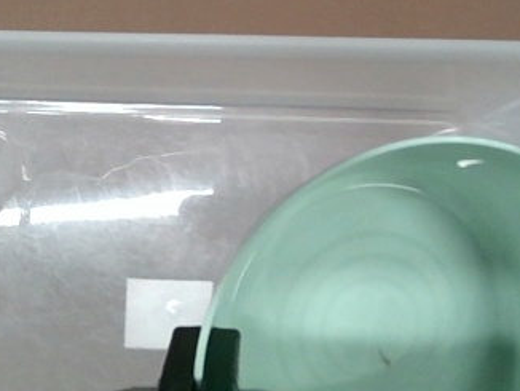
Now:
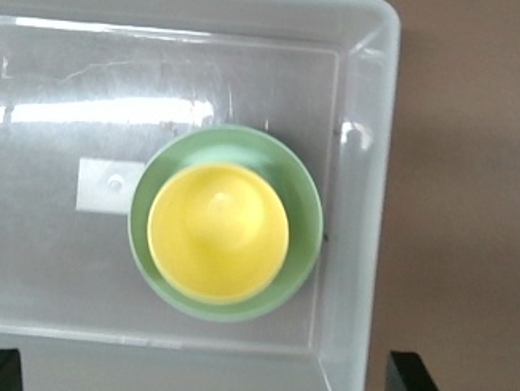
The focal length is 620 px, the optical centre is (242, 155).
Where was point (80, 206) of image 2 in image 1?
[130, 344]
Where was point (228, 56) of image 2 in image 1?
[313, 136]
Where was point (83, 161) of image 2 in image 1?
[132, 283]
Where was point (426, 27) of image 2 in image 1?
out of view
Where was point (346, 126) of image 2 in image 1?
hidden
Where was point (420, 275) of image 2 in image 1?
out of view
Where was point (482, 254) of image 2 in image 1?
out of view
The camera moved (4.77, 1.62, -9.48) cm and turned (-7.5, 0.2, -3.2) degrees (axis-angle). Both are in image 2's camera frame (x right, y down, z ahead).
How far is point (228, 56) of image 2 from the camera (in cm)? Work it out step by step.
In image 1: (313, 136)
Lens distortion: small
With the camera's turn undone = (313, 136) rotated by (7.5, -0.2, 3.2) degrees = (315, 58)
Disparity in x = 315 − 228 = 87 px
Pixels from centre = 315 − 242 = 73 px
Depth = (focal length × move right − pixels from centre × move ahead) / disparity = (620 × 4.77 − 73 × (-9.48)) / 87 = (2957.4 − (-692.04)) / 87 = 3649.44 / 87 = 41.9 cm
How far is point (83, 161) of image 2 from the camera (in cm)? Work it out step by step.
In image 1: (132, 283)
Lens distortion: small
With the camera's turn undone = (132, 283) rotated by (7.5, -0.2, 3.2) degrees = (127, 194)
Disparity in x = 127 − 83 = 44 px
Pixels from centre = 127 − 242 = -115 px
Depth = (focal length × move right − pixels from centre × move ahead) / disparity = (620 × 4.77 − (-115) × (-9.48)) / 44 = (2957.4 − 1090.2) / 44 = 1867.2 / 44 = 42.4 cm
